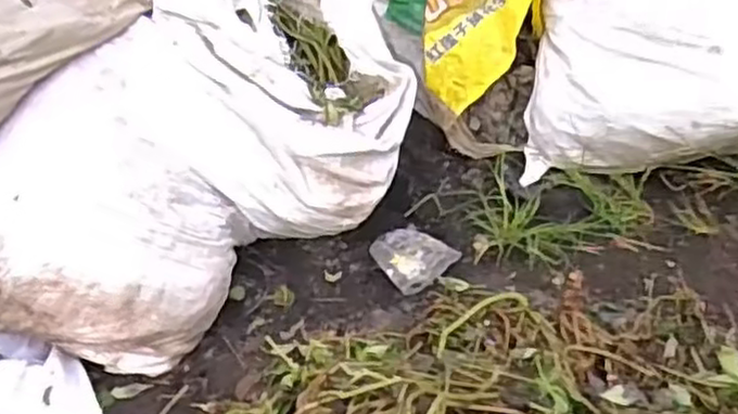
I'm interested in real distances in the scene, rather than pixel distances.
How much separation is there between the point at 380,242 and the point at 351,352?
0.27m

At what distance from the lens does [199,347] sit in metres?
1.19

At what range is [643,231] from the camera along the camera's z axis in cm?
131.2

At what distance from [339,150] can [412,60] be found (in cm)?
44.9

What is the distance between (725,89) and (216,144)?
2.762 ft

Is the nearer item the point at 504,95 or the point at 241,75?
the point at 241,75

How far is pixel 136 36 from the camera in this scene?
4.069 feet

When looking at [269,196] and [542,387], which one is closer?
[542,387]

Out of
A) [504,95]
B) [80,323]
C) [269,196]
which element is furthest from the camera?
[504,95]

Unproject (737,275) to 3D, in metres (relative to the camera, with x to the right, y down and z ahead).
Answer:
(0.589, 0.110, 1.232)

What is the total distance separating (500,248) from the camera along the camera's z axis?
128.8 cm

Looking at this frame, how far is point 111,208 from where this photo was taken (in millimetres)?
1081

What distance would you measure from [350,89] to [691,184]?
2.001 feet

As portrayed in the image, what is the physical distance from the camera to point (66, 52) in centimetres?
117.5

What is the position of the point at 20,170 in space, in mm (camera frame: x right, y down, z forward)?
(-491, -51, 1085)

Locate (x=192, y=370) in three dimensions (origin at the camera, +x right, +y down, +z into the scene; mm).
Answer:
(-266, 246, 1160)

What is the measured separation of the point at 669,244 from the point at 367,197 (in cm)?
51.8

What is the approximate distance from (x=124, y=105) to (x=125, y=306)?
30.4 centimetres

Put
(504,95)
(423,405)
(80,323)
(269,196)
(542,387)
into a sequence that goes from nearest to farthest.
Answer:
(423,405) → (542,387) → (80,323) → (269,196) → (504,95)

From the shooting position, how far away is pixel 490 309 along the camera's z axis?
3.790 ft

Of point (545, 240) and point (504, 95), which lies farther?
point (504, 95)

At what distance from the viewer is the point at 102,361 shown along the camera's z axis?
1139mm

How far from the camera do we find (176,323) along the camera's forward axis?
111.2 cm
